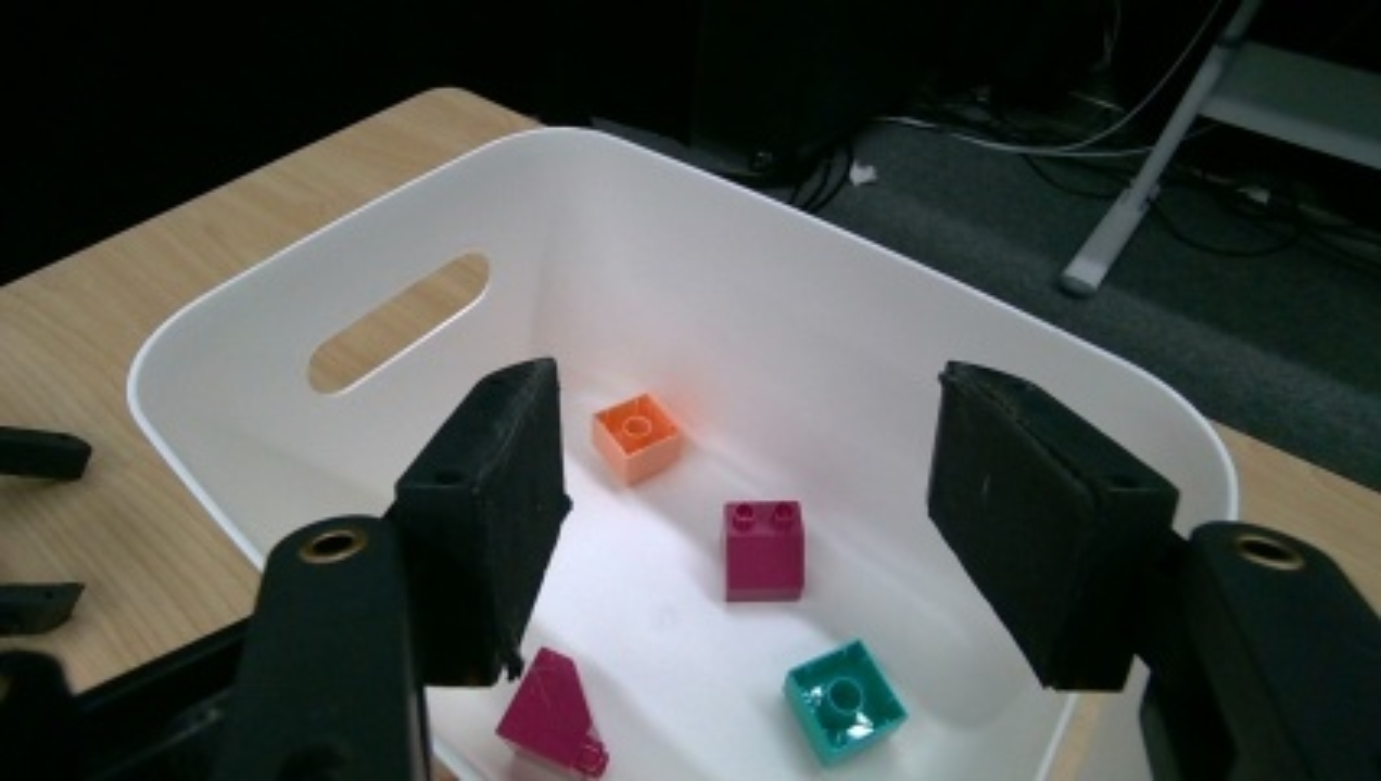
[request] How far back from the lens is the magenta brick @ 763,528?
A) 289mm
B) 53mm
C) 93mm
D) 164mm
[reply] A
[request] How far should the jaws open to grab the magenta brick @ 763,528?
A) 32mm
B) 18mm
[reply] A
